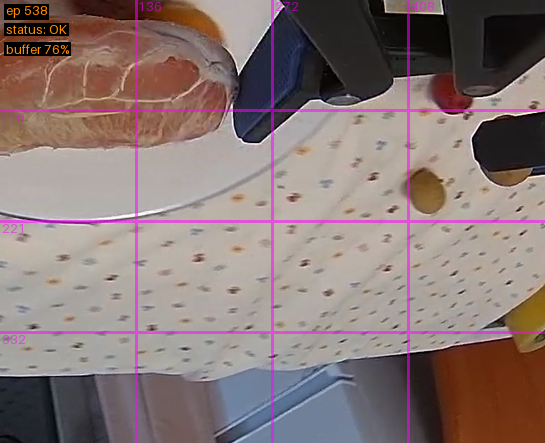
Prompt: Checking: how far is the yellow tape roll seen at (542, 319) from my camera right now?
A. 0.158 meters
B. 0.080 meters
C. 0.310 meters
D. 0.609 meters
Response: D

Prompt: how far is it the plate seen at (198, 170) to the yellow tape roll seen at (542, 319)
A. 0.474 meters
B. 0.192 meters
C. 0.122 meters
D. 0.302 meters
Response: A

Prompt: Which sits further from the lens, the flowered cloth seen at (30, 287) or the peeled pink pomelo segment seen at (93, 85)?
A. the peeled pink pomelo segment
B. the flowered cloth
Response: B

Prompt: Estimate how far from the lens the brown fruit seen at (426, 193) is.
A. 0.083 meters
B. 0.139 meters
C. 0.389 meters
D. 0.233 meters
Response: C

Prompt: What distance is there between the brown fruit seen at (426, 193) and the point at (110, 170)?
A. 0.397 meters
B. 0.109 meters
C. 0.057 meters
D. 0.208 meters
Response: D

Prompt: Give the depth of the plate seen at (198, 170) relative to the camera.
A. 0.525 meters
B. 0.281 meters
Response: B

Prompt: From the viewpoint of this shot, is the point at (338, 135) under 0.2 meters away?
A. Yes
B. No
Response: B

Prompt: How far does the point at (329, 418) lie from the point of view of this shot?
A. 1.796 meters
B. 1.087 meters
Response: B

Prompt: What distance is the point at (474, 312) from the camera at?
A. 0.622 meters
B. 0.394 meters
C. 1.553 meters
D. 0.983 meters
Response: A

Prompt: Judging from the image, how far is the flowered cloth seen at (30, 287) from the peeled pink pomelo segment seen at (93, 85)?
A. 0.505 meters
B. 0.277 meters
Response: B

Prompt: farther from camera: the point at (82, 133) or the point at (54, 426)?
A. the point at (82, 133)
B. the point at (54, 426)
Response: B

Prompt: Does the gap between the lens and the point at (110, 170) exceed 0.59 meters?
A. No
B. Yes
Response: A

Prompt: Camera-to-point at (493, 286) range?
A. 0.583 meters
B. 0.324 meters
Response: A

